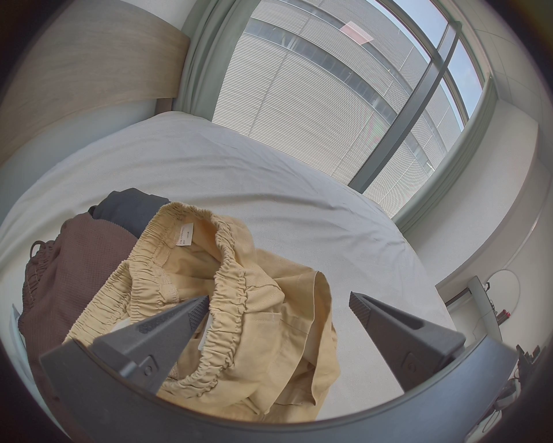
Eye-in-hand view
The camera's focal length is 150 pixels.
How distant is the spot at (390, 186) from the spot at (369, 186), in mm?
282 mm.
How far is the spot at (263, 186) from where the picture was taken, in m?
0.461 m.
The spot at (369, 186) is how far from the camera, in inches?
50.1 in.
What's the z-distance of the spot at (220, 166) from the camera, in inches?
17.0 in.
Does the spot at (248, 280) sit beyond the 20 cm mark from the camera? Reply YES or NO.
NO.
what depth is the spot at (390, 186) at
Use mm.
1290 mm.
